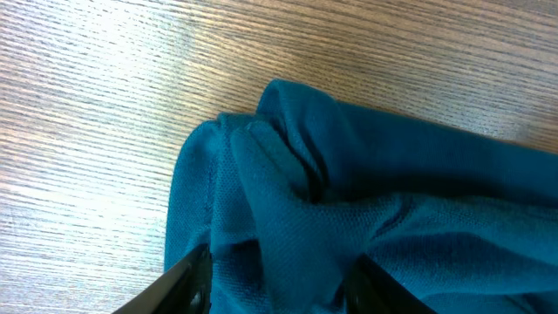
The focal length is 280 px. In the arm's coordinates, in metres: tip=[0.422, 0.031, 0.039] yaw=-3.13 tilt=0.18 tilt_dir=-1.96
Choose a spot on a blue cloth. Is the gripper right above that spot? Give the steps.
Blue cloth: at (318, 181)
Where the gripper would land: (270, 195)
Gap right in the image ≈ 0.020 m
Gap up in the image ≈ 0.016 m
Image right, in the arm's axes = (cos(yaw), sin(yaw)) = (cos(-3.13), sin(-3.13)) = (-1.000, -0.012)
Image up, in the arm's axes = (-sin(yaw), cos(yaw)) = (0.012, -1.000)
Move = gap right × image right + gap up × image up = 0.020 × (-1.000, -0.012) + 0.016 × (0.012, -1.000) = (-0.020, -0.016) m
Goal = tip + move = (0.422, 0.031) + (-0.020, -0.016) = (0.402, 0.015) m
Length of the move = √((-0.020)² + (-0.016)²) = 0.026 m
Lined up (within 0.02 m)? 0.026 ≥ 0.02, so no
